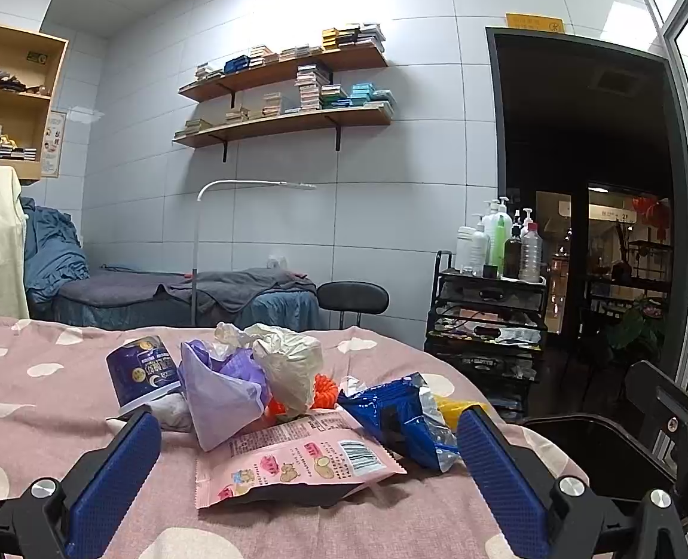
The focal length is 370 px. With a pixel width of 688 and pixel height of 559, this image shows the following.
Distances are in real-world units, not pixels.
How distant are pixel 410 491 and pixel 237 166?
194.2cm

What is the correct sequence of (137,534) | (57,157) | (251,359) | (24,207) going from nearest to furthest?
(137,534) → (251,359) → (24,207) → (57,157)

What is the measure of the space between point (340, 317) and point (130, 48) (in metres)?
2.854

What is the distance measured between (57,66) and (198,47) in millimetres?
953

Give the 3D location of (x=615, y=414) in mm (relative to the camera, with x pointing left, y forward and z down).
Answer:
(-1939, 1930, 885)

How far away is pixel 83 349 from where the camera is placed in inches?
21.87

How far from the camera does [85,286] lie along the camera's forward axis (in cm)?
144.3

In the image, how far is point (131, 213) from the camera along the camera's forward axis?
225.0 cm

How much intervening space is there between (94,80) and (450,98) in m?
3.023

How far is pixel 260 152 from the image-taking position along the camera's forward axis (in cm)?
182.6

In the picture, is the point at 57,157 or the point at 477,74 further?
the point at 57,157

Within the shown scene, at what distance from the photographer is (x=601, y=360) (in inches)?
73.36

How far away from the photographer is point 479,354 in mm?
893

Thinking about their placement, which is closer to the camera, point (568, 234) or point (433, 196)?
point (433, 196)

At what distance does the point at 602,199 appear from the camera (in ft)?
11.677

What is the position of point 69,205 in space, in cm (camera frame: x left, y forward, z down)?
(225.8, 239.9, -67.3)

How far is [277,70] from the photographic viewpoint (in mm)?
1625

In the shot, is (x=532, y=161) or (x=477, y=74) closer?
(x=477, y=74)

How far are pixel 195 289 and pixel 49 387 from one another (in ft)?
2.431

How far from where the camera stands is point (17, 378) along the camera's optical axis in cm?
38.2

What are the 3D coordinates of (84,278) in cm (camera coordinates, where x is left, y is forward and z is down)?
(142.4, 166.7, -3.2)

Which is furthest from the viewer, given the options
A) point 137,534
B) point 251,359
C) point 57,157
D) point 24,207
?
point 57,157

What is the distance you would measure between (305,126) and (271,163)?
0.277m
